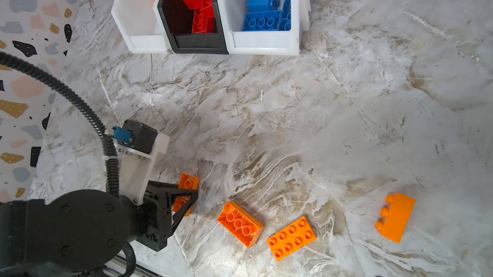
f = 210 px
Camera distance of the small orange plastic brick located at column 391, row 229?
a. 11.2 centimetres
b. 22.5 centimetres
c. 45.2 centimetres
b

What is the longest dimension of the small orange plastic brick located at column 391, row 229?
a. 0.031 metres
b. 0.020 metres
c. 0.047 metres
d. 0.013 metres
c

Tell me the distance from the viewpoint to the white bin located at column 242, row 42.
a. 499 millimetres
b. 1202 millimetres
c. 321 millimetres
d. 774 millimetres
c

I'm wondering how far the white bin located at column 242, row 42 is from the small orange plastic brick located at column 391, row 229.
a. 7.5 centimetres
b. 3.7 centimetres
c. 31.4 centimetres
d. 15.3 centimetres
c

